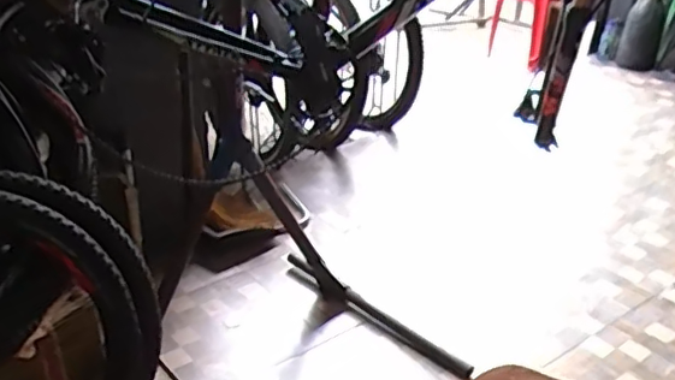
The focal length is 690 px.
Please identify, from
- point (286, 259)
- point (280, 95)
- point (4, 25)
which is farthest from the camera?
point (280, 95)

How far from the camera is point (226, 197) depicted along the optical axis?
7.978 feet

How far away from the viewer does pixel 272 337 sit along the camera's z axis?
6.059 feet

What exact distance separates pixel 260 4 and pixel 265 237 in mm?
1001

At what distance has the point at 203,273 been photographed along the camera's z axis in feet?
6.700

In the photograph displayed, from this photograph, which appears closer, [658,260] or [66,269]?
[66,269]

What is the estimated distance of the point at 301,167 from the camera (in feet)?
9.173

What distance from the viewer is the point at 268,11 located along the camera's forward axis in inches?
106.23

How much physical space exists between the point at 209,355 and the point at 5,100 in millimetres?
774

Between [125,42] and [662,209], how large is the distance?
2.251m

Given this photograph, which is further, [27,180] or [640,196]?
[640,196]

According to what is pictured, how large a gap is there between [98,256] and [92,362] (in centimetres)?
34.5

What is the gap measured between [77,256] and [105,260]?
0.174ft

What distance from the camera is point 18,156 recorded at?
1.459 metres

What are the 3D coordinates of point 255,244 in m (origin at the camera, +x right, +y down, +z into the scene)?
(-0.265, 0.176, 2.184)

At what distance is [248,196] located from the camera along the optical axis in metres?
2.524

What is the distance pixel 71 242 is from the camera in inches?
50.34

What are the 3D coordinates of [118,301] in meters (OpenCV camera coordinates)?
(-0.451, 0.228, 1.369)

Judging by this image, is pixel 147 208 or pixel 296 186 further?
pixel 296 186

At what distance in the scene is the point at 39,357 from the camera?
1450 millimetres

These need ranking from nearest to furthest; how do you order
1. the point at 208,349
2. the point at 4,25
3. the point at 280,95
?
the point at 4,25 → the point at 208,349 → the point at 280,95

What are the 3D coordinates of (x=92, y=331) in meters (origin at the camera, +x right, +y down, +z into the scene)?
(-0.541, 0.310, 1.455)

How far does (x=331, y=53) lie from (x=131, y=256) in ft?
1.823
